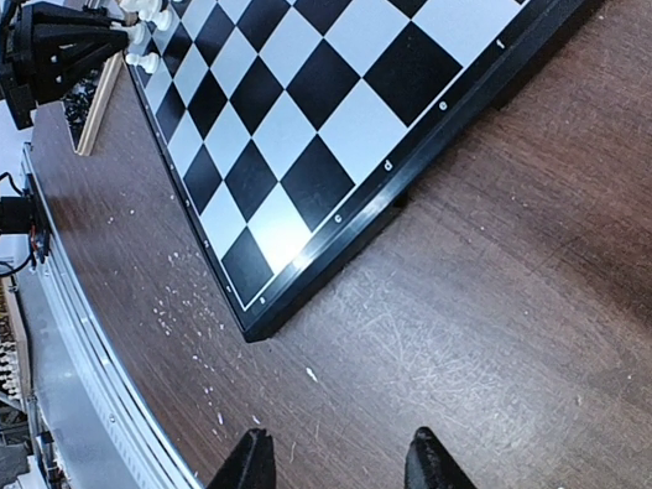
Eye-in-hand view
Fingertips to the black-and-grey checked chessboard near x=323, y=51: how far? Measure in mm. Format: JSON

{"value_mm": 157}

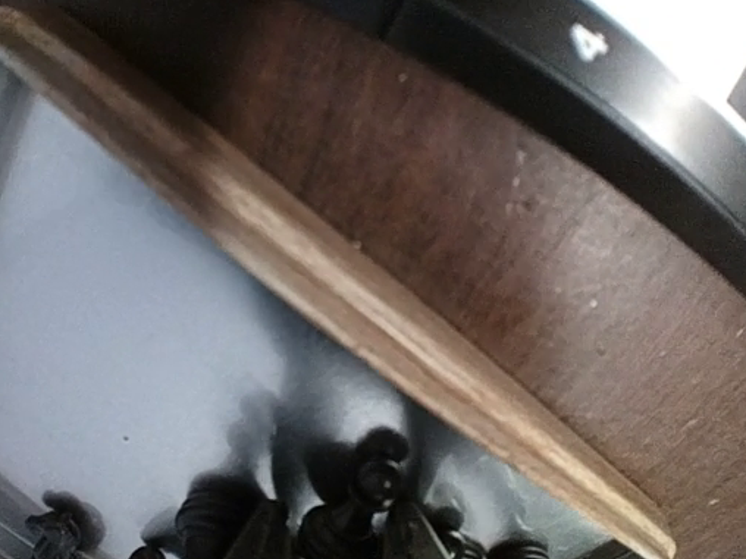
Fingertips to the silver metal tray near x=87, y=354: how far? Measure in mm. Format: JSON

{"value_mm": 60}

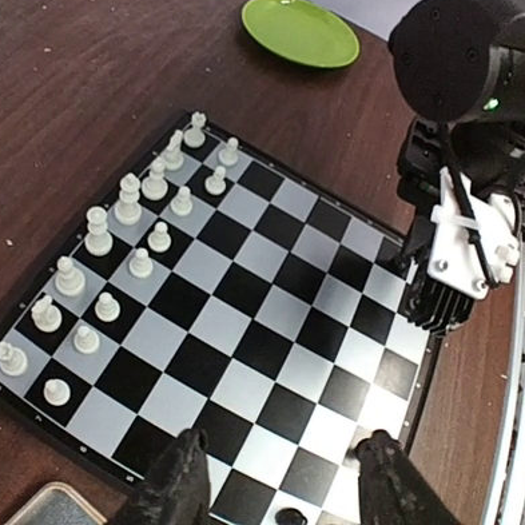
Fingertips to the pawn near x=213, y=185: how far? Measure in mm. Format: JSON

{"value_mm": 266}

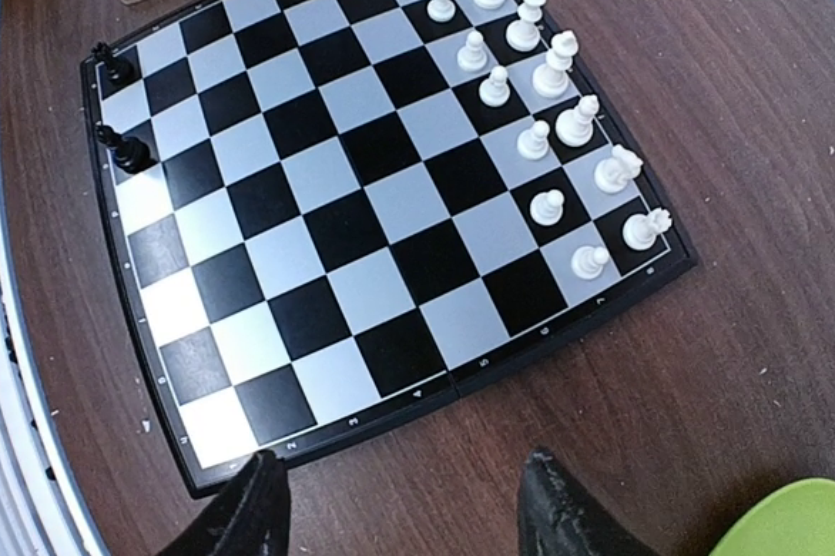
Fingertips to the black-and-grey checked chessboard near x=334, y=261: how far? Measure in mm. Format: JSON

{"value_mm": 140}

